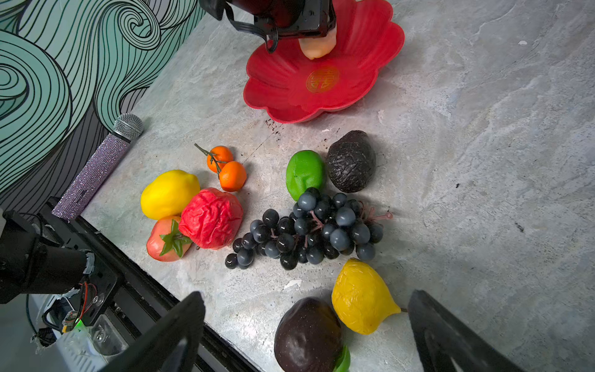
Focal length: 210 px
After turning the picture upside down, would the lemon end up nearer the top edge than the grapes near <309, 232>? Answer: yes
If objects in the photo were listed from top to bottom, which of the lemon or the grapes near <309, 232> would come later? Answer: the lemon
In a 180-degree rotated copy of this photo, is the gripper to the right of the lemon? Answer: yes
